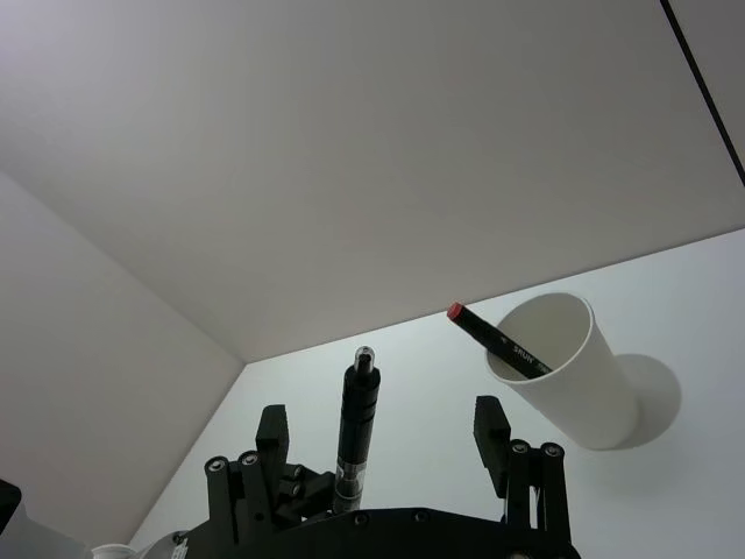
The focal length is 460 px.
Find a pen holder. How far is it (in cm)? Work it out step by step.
Position in the image: (586, 396)
Endpoints: (508, 313), (637, 417)
Apparent size = sqrt((637 - 508)^2 + (417 - 313)^2) = 166 px
Real size: about 12.7 cm
Distance = focal length * real size / apparent size = 460 * 12.7 / 166 = 35.2 cm
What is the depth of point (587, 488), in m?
0.362
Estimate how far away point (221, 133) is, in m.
0.575
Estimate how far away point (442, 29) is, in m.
0.395
